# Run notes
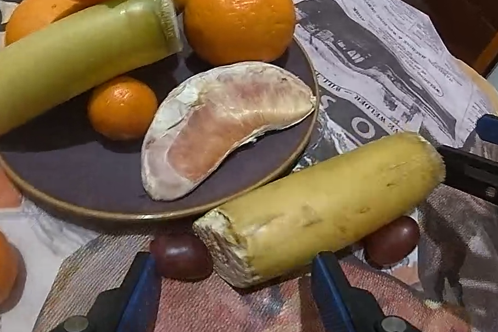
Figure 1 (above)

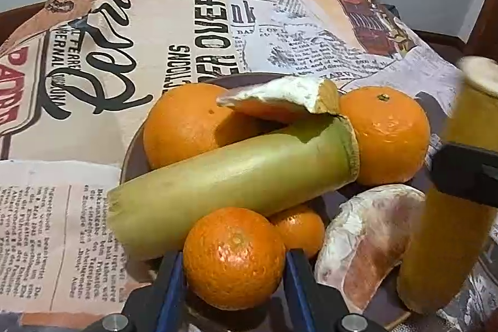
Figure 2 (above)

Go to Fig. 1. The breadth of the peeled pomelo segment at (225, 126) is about 4.2 cm.
